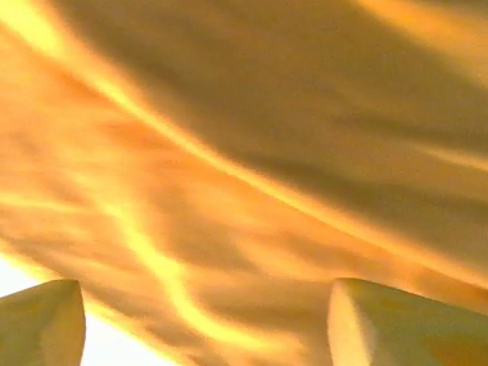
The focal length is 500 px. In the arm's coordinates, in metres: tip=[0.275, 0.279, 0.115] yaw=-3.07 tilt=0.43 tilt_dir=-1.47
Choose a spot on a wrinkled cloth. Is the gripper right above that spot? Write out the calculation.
Wrinkled cloth: pixel (209, 62)
Going straight down, the gripper lands at: (207, 200)
Error right in the picture ≈ 0.001 m
Error up in the picture ≈ 0.052 m
Picture right, in the arm's axes = (cos(yaw), sin(yaw)) = (cos(-3.07), sin(-3.07)) = (-0.997, -0.072)
Picture up, in the arm's axes = (-sin(yaw), cos(yaw)) = (0.072, -0.997)
Move = error right × picture right + error up × picture up = 0.001 × (-0.997, -0.072) + 0.052 × (0.072, -0.997) = (0.003, -0.052) m
New position = tip + move = (0.275, 0.279) + (0.003, -0.052) = (0.278, 0.227) m
Distance to move = √(0.003² + (-0.052)²) = 0.052 m
Lined up (within 0.02 m)? 0.052 ≥ 0.02, so no
